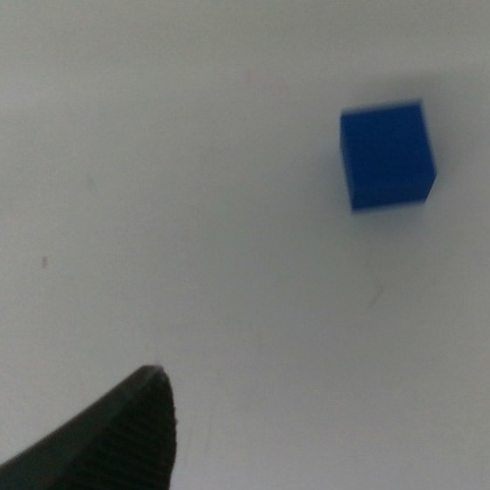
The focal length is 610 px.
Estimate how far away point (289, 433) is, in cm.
37.3
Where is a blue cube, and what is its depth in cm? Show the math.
Position in the image: (384, 135)
Edge pixels: (380, 106), (394, 203)
Apparent size = √((394 - 380)² + (203 - 106)²) = 98 px
Real size ≈ 6.0 cm
Depth = focal length × real size / apparent size = 610 × 6.0 / 98 = 37.3 cm
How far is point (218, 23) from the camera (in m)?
0.45
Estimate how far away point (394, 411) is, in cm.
37.4
